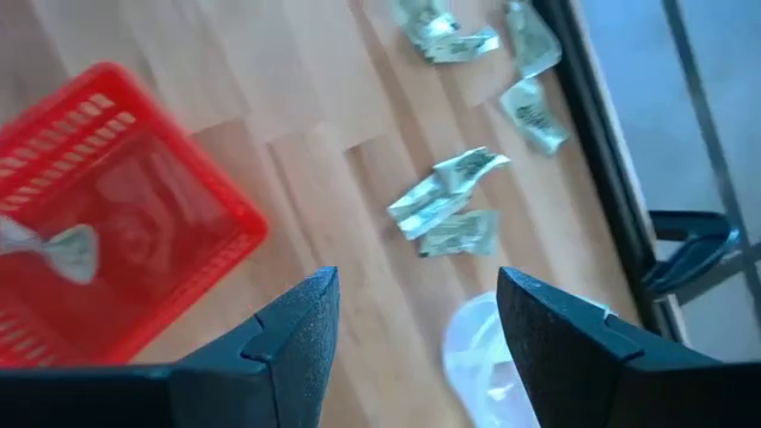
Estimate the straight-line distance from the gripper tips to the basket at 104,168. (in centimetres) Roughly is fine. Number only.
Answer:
22
